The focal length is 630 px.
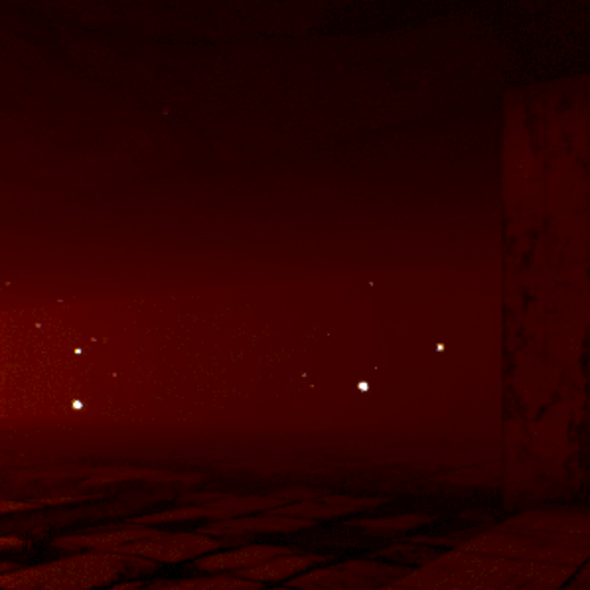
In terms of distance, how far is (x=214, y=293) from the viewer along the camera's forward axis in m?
12.8

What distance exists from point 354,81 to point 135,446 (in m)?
5.44

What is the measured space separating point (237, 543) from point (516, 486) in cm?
184

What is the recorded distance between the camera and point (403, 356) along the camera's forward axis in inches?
394

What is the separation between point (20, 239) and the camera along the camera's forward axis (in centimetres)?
911

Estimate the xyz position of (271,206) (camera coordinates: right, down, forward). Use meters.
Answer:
(-0.19, -0.88, 7.07)

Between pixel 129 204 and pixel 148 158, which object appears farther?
pixel 129 204

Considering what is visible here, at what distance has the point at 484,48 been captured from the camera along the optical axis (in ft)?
12.4

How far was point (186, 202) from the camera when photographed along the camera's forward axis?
23.2 feet

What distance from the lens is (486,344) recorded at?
30.0 ft

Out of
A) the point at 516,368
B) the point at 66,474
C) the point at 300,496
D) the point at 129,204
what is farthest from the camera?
the point at 129,204

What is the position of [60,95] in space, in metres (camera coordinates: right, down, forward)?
(-1.53, -1.29, 4.89)

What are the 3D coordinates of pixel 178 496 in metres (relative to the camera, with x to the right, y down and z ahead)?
(-0.84, 1.52, 4.72)

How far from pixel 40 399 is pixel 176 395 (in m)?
4.55

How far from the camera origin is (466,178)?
5.89 metres

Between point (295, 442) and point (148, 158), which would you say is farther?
point (295, 442)

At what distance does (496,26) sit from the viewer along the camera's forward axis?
3573 millimetres

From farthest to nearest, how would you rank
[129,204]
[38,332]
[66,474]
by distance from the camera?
[38,332] → [129,204] → [66,474]

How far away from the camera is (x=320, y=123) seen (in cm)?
490

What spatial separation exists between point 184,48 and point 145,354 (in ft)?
34.2

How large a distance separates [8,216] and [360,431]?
5.73 meters

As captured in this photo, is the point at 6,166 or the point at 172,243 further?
the point at 172,243

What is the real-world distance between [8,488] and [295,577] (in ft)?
12.3
